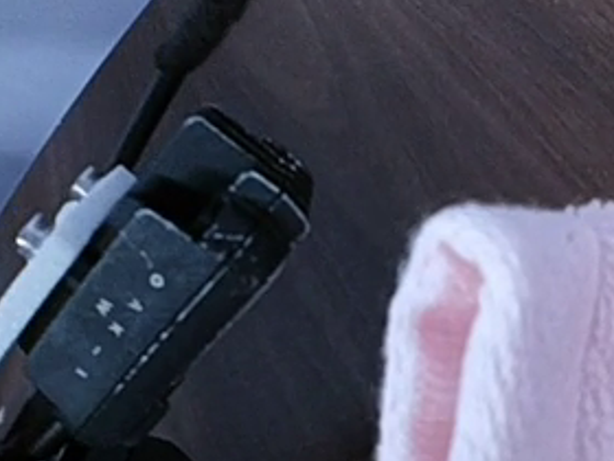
distant one of the spot at column 132, row 334, the spot at column 183, row 420 ... spot at column 183, row 420
Euclidean distance the spot at column 367, row 93 to the spot at column 183, row 420 (centimetres) ... 12.2
nearest pick (the spot at column 487, row 341, the spot at column 367, row 93) ... spot at column 487, row 341
less depth (the spot at column 531, row 402 vs the spot at column 408, row 20) ... spot at column 531, row 402
the spot at column 430, row 139 camera distance (centimetres) ... 20.8
